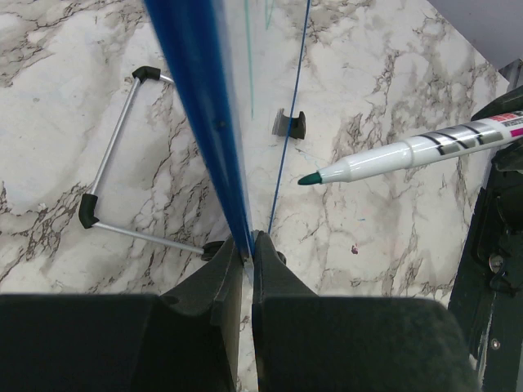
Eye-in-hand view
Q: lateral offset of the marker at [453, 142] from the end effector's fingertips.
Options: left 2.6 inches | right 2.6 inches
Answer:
right 2.6 inches
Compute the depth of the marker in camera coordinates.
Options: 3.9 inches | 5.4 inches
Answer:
3.9 inches
